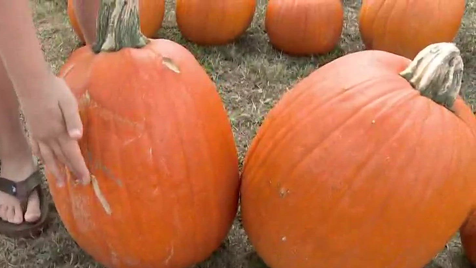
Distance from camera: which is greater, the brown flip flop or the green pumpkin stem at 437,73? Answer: The brown flip flop.
